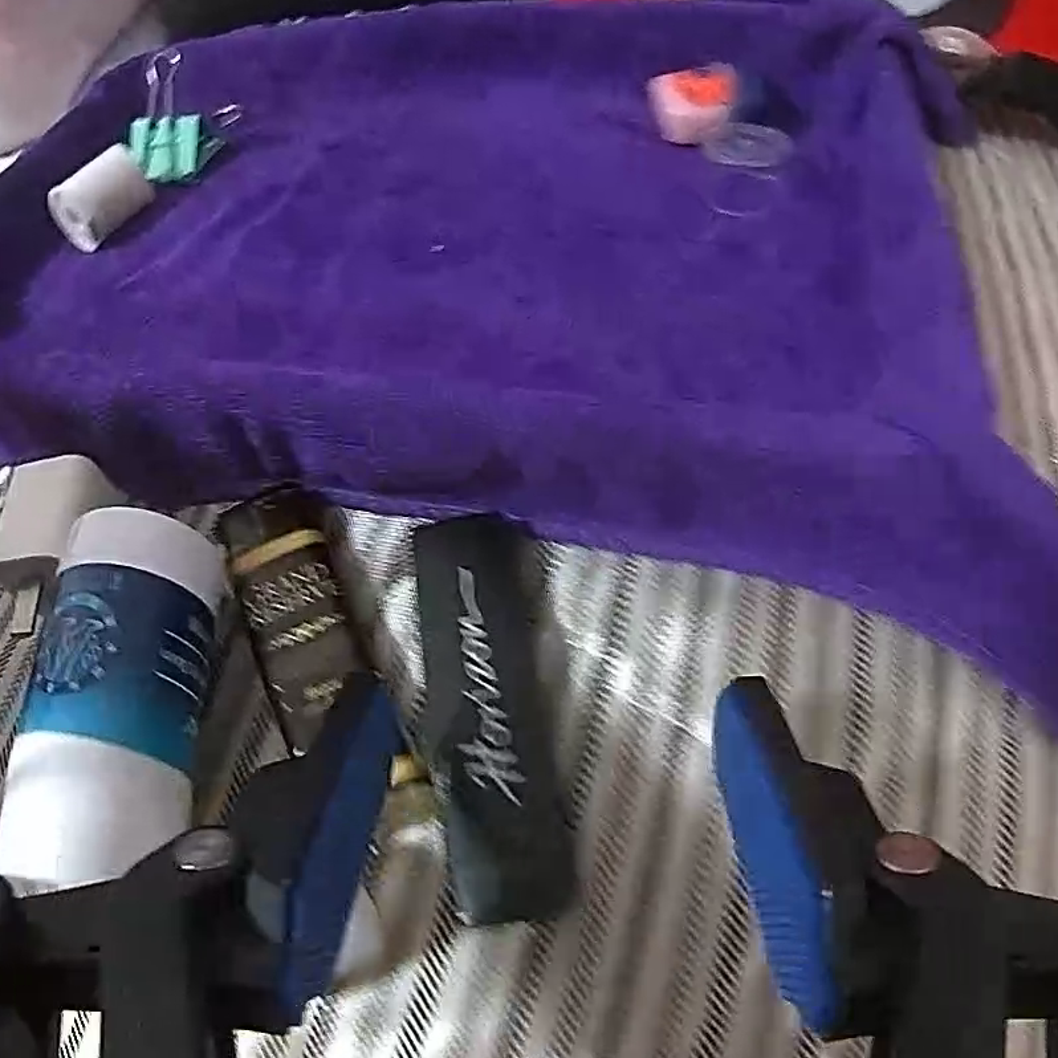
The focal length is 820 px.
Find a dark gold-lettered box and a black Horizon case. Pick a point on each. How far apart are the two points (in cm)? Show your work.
Dark gold-lettered box: pixel (298, 614), depth ≈ 15.4 cm
Black Horizon case: pixel (491, 713), depth ≈ 13.7 cm
Difference across the image ≈ 4.2 cm
Depth difference = 15.4 - 13.7 = 1.7 cm
Total distance = √(difference across the image² + depth difference²) = √(4.2² + 1.7²) = 4.5 cm
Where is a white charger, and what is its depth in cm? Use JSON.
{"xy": [40, 521], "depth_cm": 15.7}
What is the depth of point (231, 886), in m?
0.070
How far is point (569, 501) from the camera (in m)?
0.154
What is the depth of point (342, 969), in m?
0.120
